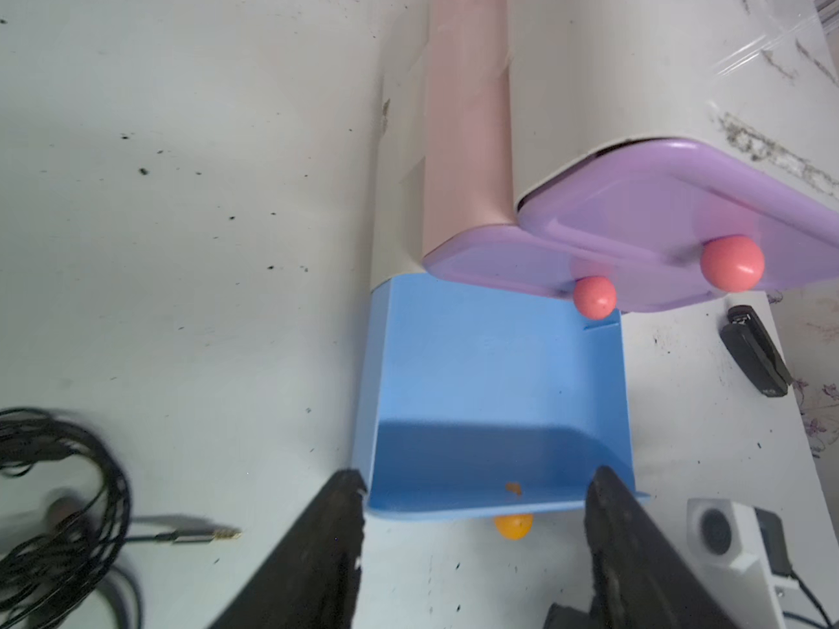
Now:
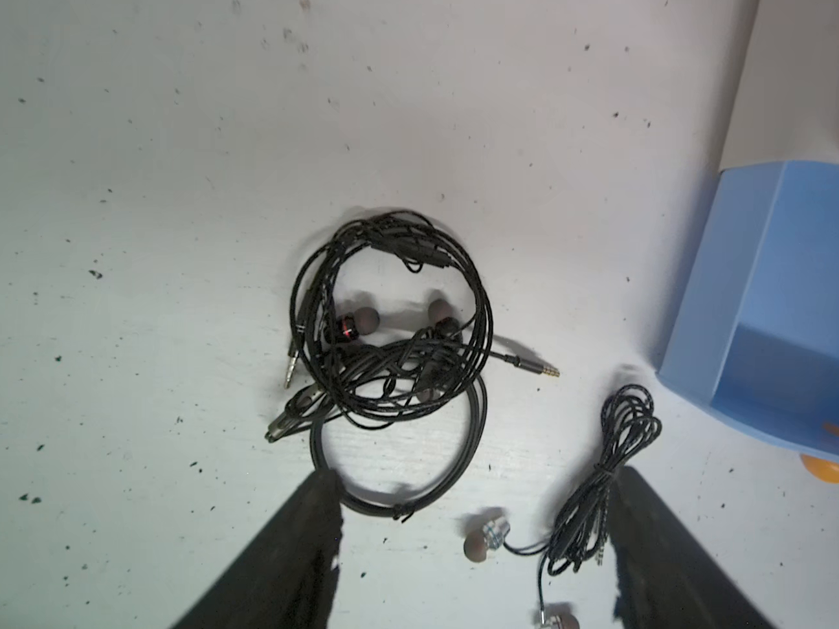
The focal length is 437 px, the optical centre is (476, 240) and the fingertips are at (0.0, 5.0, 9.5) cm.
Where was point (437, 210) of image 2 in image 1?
[62, 398]
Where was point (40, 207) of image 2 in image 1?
out of view
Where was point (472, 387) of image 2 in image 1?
[113, 590]
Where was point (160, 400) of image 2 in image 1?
out of view
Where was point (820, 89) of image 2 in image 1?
[401, 222]
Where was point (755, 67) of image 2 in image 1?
[379, 212]
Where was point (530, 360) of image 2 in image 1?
[194, 530]
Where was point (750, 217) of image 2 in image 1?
[380, 327]
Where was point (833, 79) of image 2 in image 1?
[404, 214]
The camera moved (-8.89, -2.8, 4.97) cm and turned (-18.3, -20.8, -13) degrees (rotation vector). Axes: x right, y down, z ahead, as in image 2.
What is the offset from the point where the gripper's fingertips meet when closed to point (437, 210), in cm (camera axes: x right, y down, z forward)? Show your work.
In image 1: (62, 398)
Lens distortion: small
With the camera's turn undone = (62, 398) rotated by (18.3, 20.8, 13) degrees = (295, 177)
Disparity in x = 295 − 437 = -142 px
Pixels from centre = 295 − 476 = -181 px
Depth = (focal length × move right − pixels from centre × move ahead) / disparity = (437 × (-8.89) − (-181) × 4.97) / (-142) = (-3884.93 − (-899.57)) / (-142) = -2985.36 / (-142) = 21.0 cm
Right of the camera = (x − centre x) × depth / focal length = (437 − 476) × 21.0 / 437 = -1.9 cm
Down from the camera = (y − centre y) × depth / focal length = (210 − 240) × 21.0 / 437 = -1.4 cm
Offset = (right, down, depth) − fingertips = (-1.9, -1.4, 21.0) − (0.0, 5.0, 9.5) = (-1.9, -6.4, 11.5) cm
Would the fingertips close on that exact spot? no
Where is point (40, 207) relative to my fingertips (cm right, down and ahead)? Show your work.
In image 1: out of view, so can't triangulate
Depth ≈ 16.8 cm
Right of the camera ≈ -16.9 cm
Down from the camera ≈ -1.2 cm
Offset = (right, down, depth) − fingertips = (-16.9, -1.2, 16.8) − (0.0, 5.0, 9.5) = (-16.9, -6.2, 7.3) cm
Would the fingertips close on that exact spot? no
